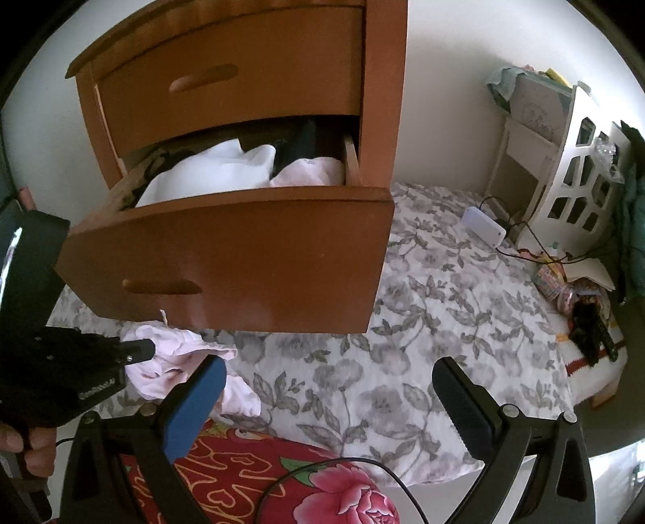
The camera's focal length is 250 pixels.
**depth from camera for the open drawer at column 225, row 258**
It's roughly 15.7 cm from the lens.

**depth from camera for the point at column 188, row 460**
It's roughly 14.1 cm from the lens.

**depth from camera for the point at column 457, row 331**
It's roughly 35.8 cm from the lens.

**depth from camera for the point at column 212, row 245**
It's roughly 14.8 cm from the lens.

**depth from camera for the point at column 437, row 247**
It's roughly 47.7 cm from the lens.

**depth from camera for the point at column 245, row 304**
It's roughly 19.8 cm from the lens.

